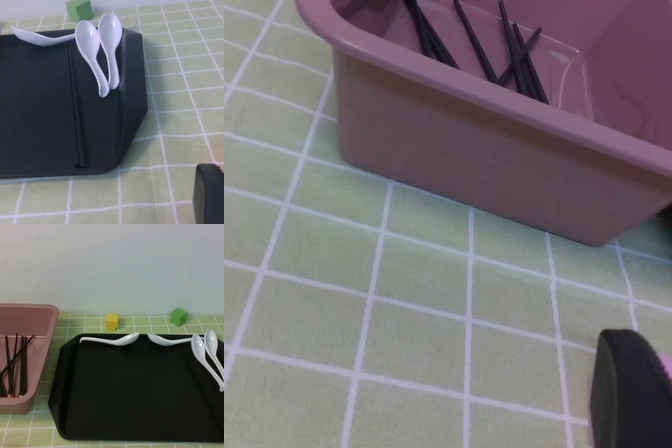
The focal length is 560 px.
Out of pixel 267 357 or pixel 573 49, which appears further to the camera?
pixel 573 49

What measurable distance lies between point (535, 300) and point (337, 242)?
0.104 meters

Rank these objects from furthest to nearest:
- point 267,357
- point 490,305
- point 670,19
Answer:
point 670,19, point 490,305, point 267,357

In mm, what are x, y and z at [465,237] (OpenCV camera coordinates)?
(9, 7, 299)

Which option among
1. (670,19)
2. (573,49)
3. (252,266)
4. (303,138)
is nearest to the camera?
(252,266)

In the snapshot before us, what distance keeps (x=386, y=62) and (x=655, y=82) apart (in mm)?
215

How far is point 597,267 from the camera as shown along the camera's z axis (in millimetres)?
320

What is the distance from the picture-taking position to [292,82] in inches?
13.11

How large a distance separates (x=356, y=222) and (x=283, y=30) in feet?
0.528

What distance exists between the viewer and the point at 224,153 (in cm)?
28.0

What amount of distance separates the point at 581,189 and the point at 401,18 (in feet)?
0.713

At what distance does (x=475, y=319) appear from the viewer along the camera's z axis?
26.6 cm

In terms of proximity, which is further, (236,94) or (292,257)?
(236,94)

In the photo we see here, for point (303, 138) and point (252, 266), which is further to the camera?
point (303, 138)

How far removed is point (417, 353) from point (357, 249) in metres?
0.059

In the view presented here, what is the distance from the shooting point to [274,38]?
1.166ft

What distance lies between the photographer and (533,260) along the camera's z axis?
0.306 meters

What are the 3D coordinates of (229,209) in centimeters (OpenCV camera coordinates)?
(-10.0, -0.7, 25.9)

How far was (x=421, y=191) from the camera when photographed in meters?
0.310

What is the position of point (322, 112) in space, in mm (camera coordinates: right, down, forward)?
(-72, -64, 324)

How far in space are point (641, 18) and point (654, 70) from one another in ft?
0.225

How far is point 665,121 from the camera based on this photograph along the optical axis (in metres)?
0.337

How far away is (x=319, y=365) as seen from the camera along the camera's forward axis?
224 mm
